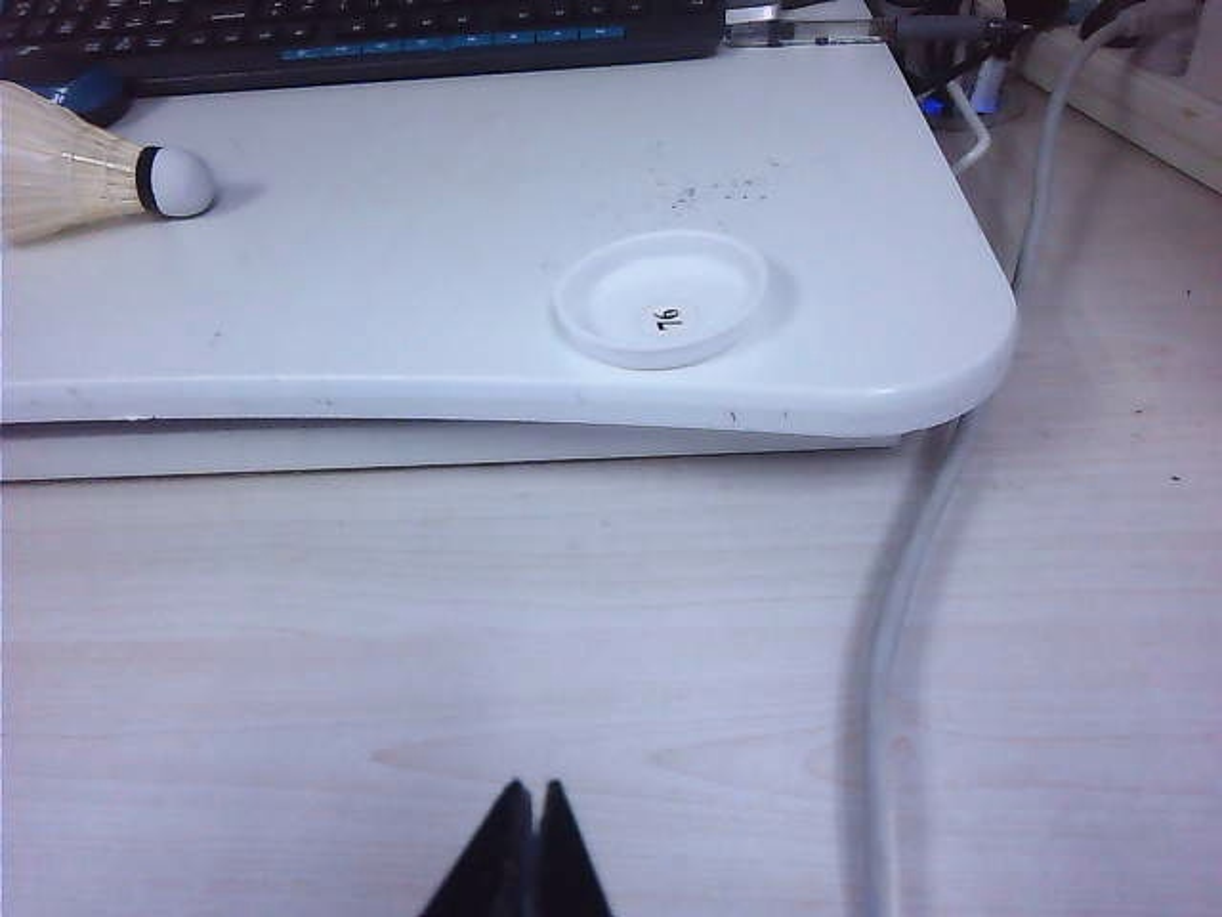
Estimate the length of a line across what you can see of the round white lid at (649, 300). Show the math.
Actual size: about 6.7 cm
Edges: (552, 300), (764, 300)
Size in pixels = 764 - 552 = 212 px
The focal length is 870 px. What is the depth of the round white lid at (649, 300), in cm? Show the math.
Depth = focal length * actual size / size in pixels = 870 * 6.7 / 212 = 27.5 cm
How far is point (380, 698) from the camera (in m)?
0.252
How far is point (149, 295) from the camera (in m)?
0.315
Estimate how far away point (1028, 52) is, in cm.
49.9
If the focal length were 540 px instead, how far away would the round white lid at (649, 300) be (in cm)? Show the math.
Depth = focal length * actual size / size in pixels = 540 * 6.7 / 212 = 17.1 cm
